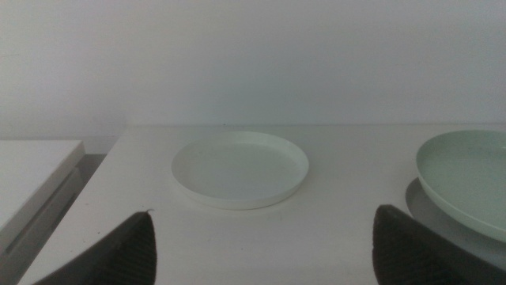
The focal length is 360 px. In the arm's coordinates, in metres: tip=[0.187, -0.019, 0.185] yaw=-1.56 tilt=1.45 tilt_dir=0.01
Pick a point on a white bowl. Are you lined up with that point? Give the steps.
White bowl: at (240, 168)
Where the gripper would land if lowered vertically: below the picture
Offset right in the picture ≈ -0.013 m
Offset up in the picture ≈ 0.336 m
Picture right, in the arm's axes = (cos(yaw), sin(yaw)) = (cos(-1.56), sin(-1.56)) = (0.011, -1.000)
Picture up, in the arm's axes = (-sin(yaw), cos(yaw)) = (1.000, 0.011)
Move = offset right × picture right + offset up × picture up = -0.013 × (0.011, -1.000) + 0.336 × (1.000, 0.011) = (0.336, 0.017) m
Target = tip + move = (0.187, -0.019) + (0.336, 0.017) = (0.523, -0.002) m
Distance to move = √(0.336² + 0.017²) = 0.336 m
Lined up (within 0.02 m)? 0.336 ≥ 0.02, so no
